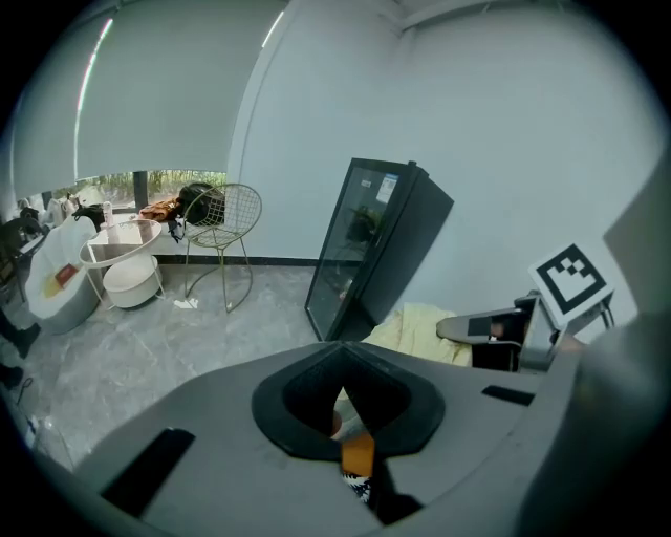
**What's the 3D distance the surface at (251, 343) to the surface at (323, 207)? In centimeters, please. Answer in a sentence.**
The distance is about 119.7 cm.

**The surface at (204, 212): less than 200 cm from camera?**
Yes

**What depth does the camera see the surface at (323, 207) at? In centimeters, please. Tell me briefly.**
About 137.5 cm.

